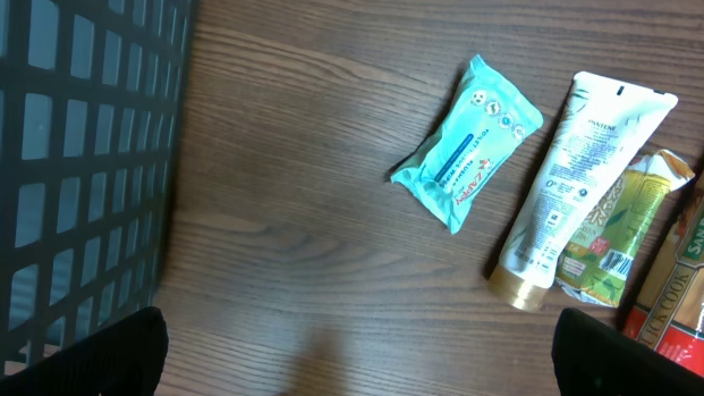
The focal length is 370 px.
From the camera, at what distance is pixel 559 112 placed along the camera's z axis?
1.093ft

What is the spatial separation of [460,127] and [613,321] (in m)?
0.26

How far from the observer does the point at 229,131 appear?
0.33 m

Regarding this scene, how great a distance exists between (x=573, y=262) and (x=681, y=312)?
9.9 centimetres

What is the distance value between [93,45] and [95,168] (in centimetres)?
6.1

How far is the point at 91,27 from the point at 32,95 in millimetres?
47

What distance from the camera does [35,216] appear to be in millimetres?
154

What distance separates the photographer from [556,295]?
0.36 m

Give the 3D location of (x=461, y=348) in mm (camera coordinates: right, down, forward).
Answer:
(110, 151, 367)

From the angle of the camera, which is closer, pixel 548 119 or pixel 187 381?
pixel 548 119

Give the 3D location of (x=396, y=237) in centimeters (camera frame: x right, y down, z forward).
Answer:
(4.2, 3.8, 34.9)

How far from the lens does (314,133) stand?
335mm

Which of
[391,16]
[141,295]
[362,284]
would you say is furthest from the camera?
[362,284]

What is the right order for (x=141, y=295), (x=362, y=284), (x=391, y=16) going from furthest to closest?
(x=362, y=284), (x=391, y=16), (x=141, y=295)

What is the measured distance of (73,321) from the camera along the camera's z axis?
0.639 feet

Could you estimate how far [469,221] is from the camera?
0.35 meters

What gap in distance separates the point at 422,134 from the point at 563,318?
26.3cm

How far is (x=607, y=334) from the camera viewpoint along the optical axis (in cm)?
7.4

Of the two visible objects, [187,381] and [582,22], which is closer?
[582,22]

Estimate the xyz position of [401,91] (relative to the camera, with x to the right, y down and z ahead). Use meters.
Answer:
(0.045, -0.096, 0.330)

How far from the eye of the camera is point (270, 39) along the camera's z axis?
0.32 meters

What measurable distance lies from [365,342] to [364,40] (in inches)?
11.21

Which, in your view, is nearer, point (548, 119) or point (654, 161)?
point (654, 161)
